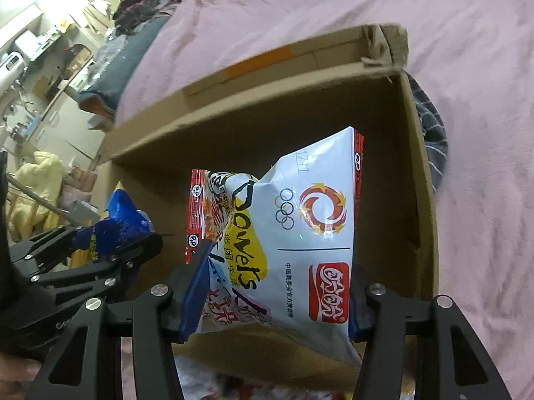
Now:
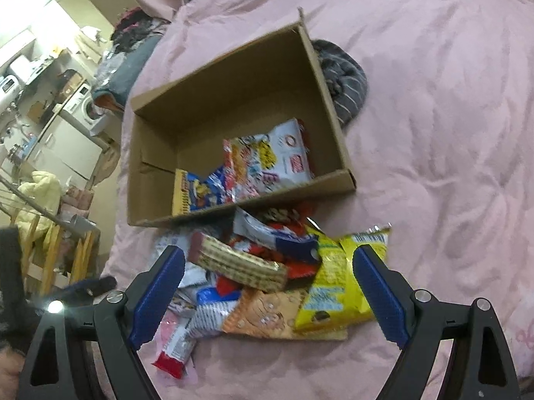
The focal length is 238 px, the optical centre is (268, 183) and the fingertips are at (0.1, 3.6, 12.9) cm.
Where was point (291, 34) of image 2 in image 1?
[385, 84]
